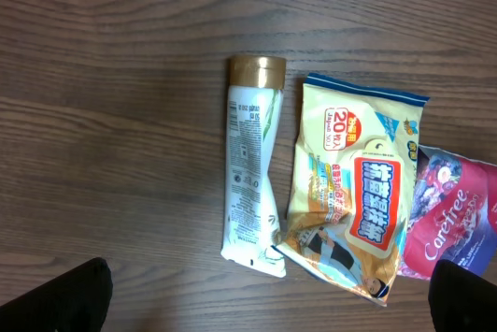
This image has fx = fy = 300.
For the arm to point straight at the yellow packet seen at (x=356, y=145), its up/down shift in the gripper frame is 0.030 m down.
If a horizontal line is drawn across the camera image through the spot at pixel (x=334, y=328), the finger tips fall above it.
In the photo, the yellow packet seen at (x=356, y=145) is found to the right of the gripper.
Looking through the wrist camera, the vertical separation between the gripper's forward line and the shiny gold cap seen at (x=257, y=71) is 0.035 m up.
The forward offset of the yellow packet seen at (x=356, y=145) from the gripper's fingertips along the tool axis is 0.188 m.
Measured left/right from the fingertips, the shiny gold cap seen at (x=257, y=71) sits 0.006 m to the left.
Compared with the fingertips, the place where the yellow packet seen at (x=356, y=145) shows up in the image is higher.
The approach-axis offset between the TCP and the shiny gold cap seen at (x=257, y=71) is 0.184 m.
